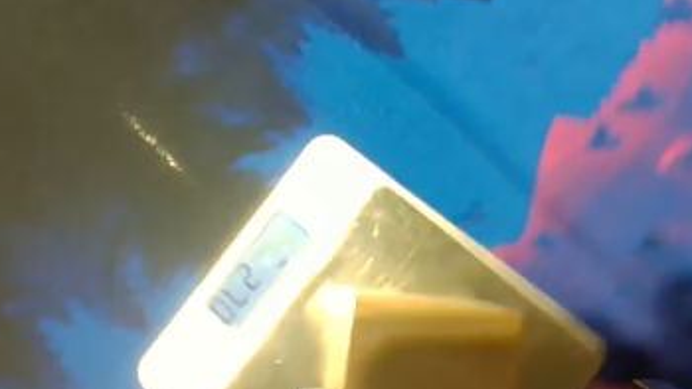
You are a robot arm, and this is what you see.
From this vantage point, how far off is the spot at pixel [333, 38]? Reply in plain English. Looking through the camera, the spot at pixel [333, 38] is about 31.3 cm away.
From this vantage point, how far off is the spot at pixel [453, 228]? Reply in plain English. Looking through the camera, the spot at pixel [453, 228] is about 30.4 cm away.
From this vantage point, how far off is the spot at pixel [576, 305]? Reply in plain English. Looking through the camera, the spot at pixel [576, 305] is about 32.1 cm away.
From this vantage point, how far off is the spot at pixel [588, 164]? Reply in plain English. Looking through the camera, the spot at pixel [588, 164] is about 32.2 cm away.
From this vantage point, how far off is the spot at pixel [408, 249]? Reply in plain English. Looking through the camera, the spot at pixel [408, 249] is about 30.1 cm away.
From this vantage point, how far off is the spot at pixel [483, 91]? Reply in plain English. Looking through the camera, the spot at pixel [483, 91] is about 31.8 cm away.
If you measured straight from the spot at pixel [453, 228] to the spot at pixel [483, 91] with a ruler, what would you get? Reply in plain English. In the real scene, the spot at pixel [453, 228] and the spot at pixel [483, 91] are separated by 5.1 cm, point to point.
